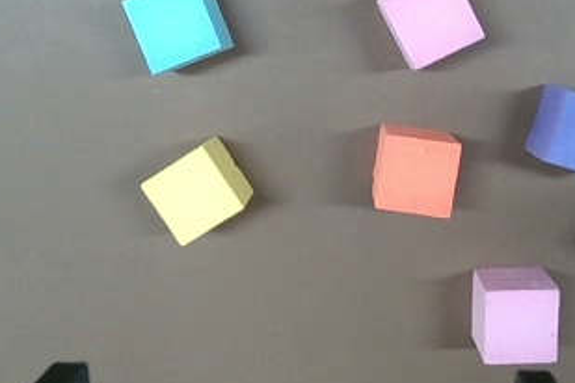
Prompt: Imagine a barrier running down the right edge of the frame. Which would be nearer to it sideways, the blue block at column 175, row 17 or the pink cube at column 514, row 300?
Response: the pink cube

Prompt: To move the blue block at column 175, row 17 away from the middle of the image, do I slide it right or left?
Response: left

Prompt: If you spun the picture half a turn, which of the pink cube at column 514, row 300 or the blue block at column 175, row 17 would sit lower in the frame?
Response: the blue block

